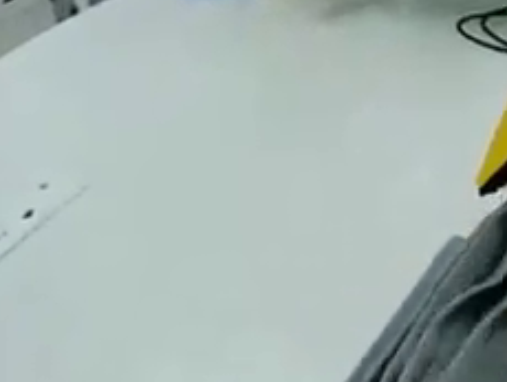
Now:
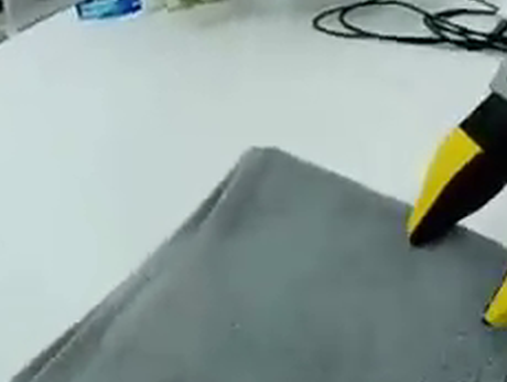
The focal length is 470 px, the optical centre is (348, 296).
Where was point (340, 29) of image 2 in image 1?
[487, 39]
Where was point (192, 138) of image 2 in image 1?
[373, 158]
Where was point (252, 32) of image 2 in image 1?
[393, 30]
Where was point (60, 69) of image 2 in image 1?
[170, 47]
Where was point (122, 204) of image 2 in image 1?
[310, 234]
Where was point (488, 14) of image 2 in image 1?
out of view
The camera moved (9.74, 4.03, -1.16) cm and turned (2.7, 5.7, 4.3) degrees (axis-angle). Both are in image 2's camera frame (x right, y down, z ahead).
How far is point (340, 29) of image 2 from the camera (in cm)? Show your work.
Same point in image 1: (487, 39)
Lens distortion: too large to triangulate
Depth ≈ 48.9 cm
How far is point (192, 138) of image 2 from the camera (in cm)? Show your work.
Same point in image 1: (373, 158)
Lens distortion: too large to triangulate
Depth ≈ 32.9 cm
